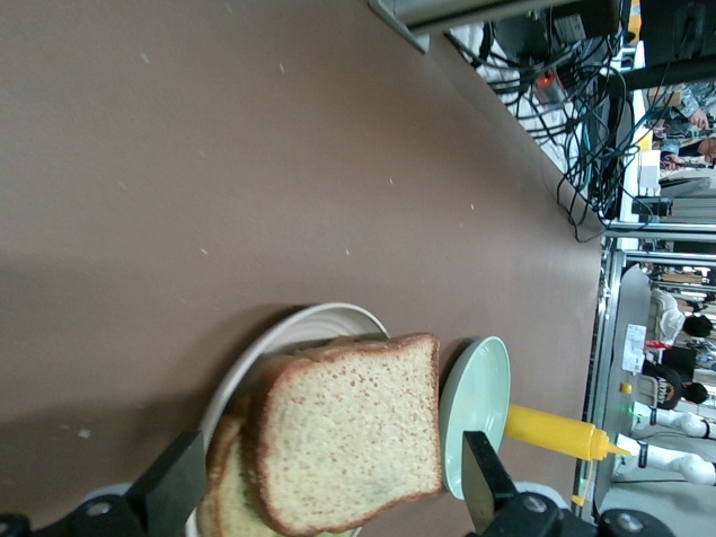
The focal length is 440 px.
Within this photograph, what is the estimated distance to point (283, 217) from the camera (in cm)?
28.2

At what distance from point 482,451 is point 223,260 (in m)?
0.175

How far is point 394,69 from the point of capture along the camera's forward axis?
362 millimetres

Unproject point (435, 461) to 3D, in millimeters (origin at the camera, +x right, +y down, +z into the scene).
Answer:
(56, 140, 313)

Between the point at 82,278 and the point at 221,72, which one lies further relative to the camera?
the point at 221,72

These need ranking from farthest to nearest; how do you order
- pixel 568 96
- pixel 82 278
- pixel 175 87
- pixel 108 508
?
pixel 568 96 > pixel 175 87 > pixel 82 278 > pixel 108 508

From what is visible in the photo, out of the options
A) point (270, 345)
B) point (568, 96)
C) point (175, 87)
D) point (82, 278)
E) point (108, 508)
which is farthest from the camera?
point (568, 96)

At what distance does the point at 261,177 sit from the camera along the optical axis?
0.264 meters

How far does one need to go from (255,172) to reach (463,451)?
19.3 cm

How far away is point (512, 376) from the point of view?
69.9cm

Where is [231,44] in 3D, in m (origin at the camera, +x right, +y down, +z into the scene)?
(-0.069, -0.123, 0.240)

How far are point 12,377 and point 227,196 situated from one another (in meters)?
0.128

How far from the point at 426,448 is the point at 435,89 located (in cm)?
32.1

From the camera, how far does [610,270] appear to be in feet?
5.761

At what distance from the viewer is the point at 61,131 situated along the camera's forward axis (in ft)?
0.592

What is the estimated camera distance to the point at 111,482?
208mm

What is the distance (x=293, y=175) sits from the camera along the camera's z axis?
285mm

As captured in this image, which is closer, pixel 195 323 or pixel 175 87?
pixel 175 87

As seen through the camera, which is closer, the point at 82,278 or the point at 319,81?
the point at 82,278

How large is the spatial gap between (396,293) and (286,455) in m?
0.191

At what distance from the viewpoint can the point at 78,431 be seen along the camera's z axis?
195 mm

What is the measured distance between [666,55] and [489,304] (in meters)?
0.610

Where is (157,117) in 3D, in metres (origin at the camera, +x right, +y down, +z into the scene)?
(-0.097, -0.073, 0.211)
